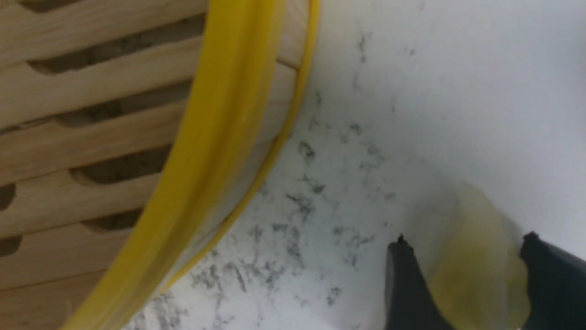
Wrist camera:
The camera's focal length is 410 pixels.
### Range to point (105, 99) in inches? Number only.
3.9

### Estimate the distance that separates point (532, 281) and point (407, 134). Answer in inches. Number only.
1.9

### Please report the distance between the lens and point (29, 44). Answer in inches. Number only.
3.9

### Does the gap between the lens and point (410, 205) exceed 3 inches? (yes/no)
Yes

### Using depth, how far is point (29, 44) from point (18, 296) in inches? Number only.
2.6

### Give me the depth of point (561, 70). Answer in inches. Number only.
4.4

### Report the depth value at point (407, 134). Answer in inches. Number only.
4.7

